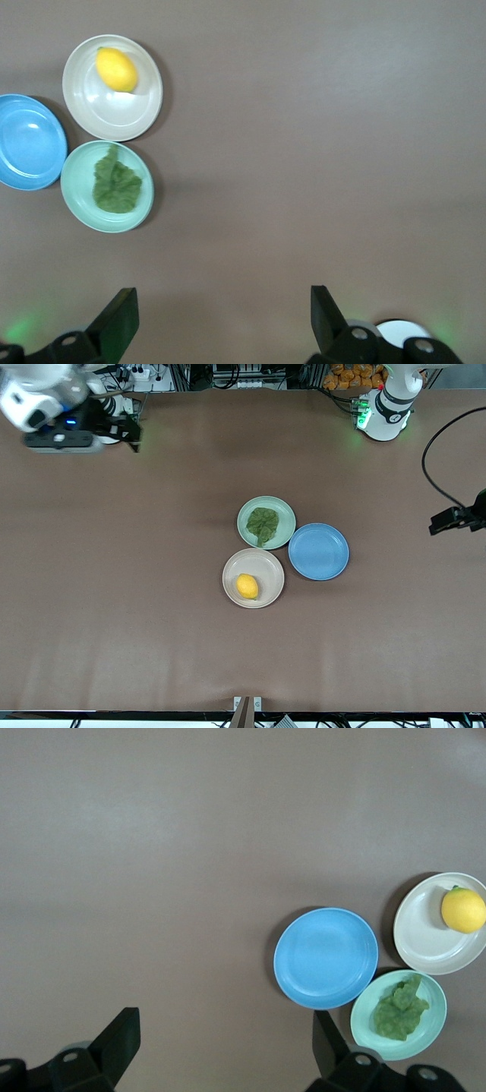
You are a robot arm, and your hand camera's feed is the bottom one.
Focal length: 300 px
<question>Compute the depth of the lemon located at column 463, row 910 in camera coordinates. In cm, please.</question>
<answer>approx. 50.4 cm</answer>
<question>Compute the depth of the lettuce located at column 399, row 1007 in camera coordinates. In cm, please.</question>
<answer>approx. 57.2 cm</answer>
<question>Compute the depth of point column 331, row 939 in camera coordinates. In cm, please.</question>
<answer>approx. 55.6 cm</answer>
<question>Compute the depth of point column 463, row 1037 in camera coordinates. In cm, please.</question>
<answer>approx. 62.9 cm</answer>
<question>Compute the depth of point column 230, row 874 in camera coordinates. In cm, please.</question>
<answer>approx. 52.5 cm</answer>
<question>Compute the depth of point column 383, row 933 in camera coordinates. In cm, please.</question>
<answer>approx. 56.7 cm</answer>
